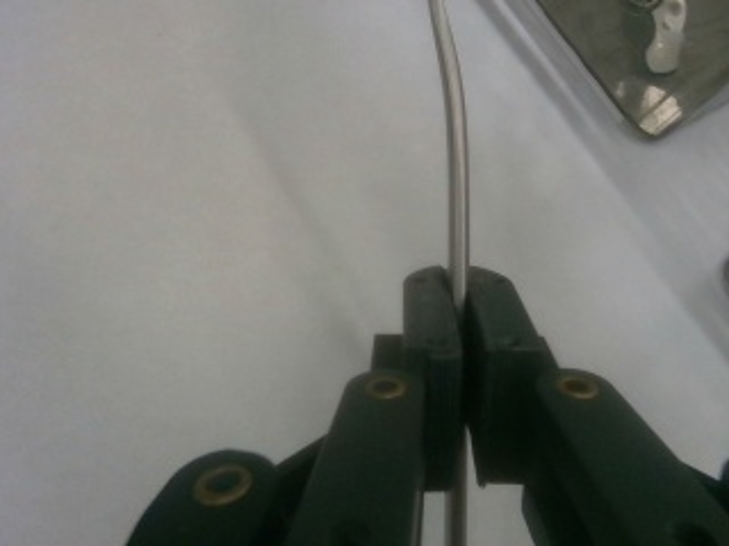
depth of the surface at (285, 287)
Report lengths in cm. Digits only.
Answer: 14.7
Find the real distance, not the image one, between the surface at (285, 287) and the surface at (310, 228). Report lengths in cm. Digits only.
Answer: 2.0
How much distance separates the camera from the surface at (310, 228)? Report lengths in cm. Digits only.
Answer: 15.4
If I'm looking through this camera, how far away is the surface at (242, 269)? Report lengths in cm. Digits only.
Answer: 14.7
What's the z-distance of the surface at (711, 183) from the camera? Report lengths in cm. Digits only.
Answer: 18.2
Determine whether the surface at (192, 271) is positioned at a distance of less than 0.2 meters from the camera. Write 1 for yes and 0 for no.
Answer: 1
